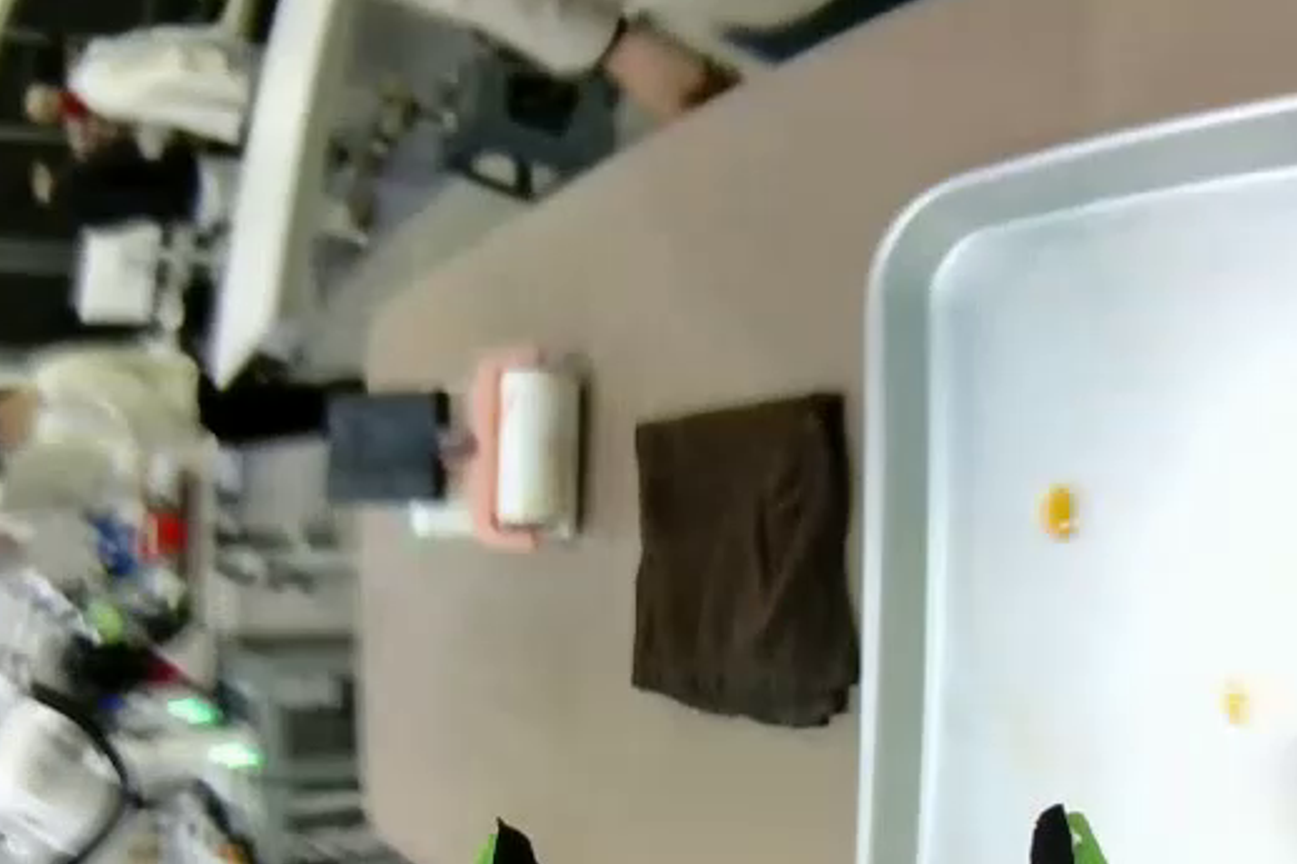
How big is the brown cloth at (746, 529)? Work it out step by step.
Actual size ~ 16.0 cm
Edges: (746, 409), (746, 714)
Size in pixels = 714 - 409 = 305 px
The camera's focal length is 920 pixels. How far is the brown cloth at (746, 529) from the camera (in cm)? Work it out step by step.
Distance = focal length * actual size / size in pixels = 920 * 16.0 / 305 = 48.3 cm
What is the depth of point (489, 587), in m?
0.716
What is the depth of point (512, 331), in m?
0.697
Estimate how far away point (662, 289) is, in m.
0.551
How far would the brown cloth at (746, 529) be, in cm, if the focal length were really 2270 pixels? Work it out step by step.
Distance = focal length * actual size / size in pixels = 2270 * 16.0 / 305 = 119.1 cm
